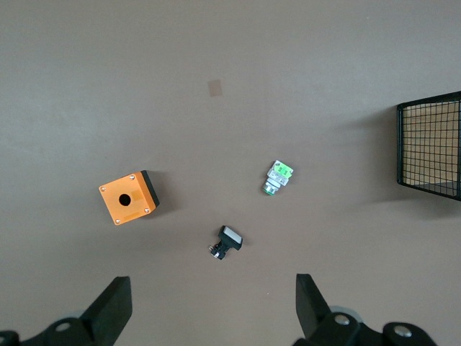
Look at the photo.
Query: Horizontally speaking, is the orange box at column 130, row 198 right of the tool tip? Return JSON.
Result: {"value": false}
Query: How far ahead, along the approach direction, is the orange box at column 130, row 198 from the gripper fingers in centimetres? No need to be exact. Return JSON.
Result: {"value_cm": 34}
